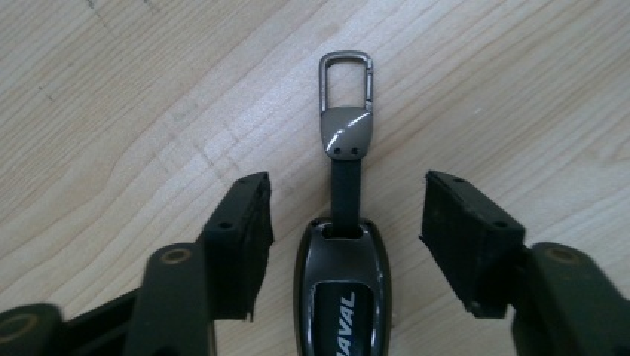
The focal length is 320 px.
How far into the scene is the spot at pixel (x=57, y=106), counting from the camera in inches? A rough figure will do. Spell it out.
Six inches.
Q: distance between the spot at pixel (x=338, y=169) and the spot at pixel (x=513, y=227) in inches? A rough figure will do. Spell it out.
Three inches.
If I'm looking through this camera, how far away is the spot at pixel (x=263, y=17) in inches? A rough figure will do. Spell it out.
Five inches.
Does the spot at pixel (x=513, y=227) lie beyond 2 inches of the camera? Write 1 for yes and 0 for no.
1
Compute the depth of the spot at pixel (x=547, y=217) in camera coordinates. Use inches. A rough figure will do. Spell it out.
Five inches.
